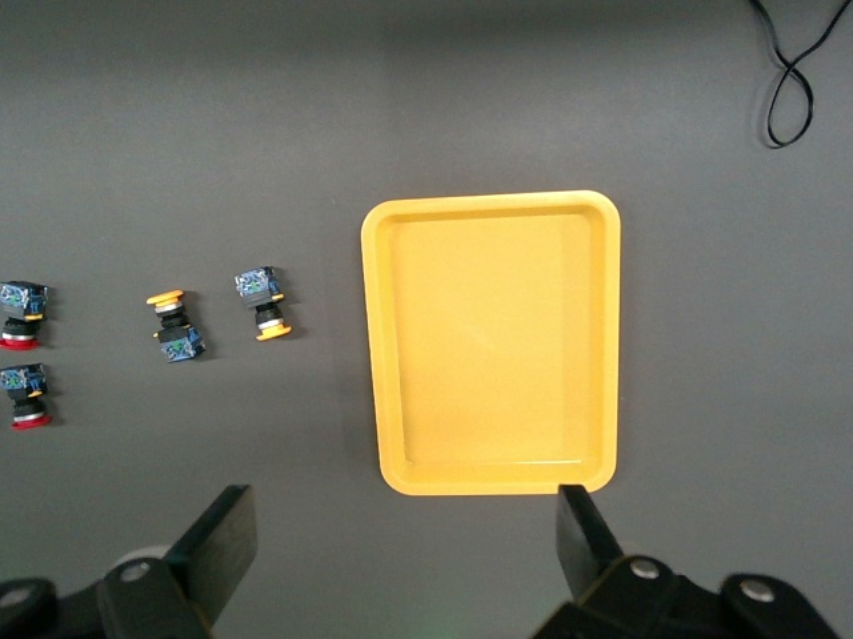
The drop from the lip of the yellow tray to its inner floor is 27 mm.
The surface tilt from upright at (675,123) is 90 degrees.
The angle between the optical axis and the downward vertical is 12 degrees.
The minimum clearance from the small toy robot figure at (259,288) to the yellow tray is 93 mm.
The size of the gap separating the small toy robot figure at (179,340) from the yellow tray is 203 mm.
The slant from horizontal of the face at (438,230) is 2 degrees.
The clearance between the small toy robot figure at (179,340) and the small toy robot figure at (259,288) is 70 mm.
